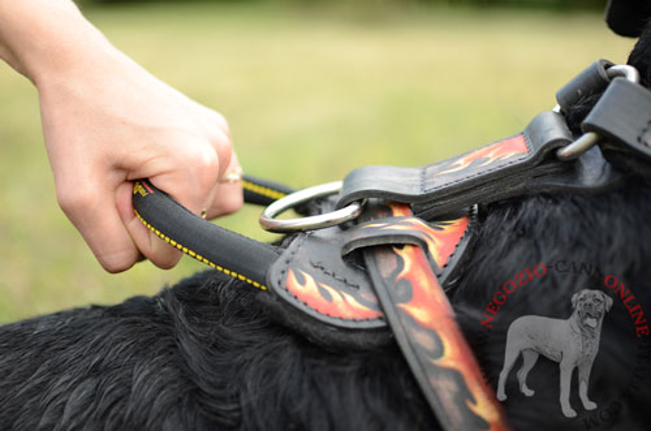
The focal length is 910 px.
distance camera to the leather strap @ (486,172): 42.3 cm.
